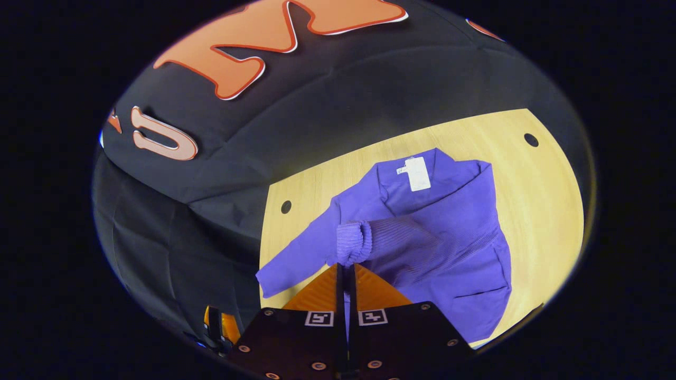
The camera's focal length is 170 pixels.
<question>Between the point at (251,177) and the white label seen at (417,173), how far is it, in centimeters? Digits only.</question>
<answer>56.3</answer>
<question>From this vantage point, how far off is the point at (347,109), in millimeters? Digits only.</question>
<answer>321</answer>
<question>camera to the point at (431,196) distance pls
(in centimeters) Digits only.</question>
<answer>34.1</answer>
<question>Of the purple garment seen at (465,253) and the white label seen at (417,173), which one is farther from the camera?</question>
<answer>white label</answer>
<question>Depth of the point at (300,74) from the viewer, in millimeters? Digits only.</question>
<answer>211</answer>
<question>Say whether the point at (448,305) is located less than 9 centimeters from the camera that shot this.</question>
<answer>no</answer>
